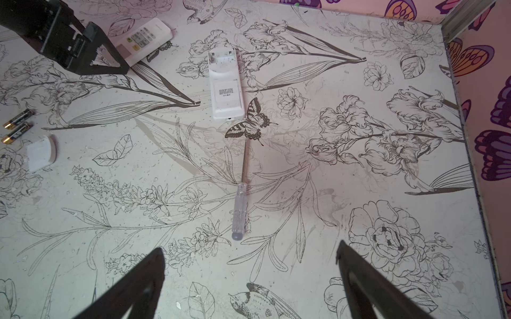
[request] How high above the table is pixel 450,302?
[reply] 0.0cm
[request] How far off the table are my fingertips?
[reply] 17.2cm
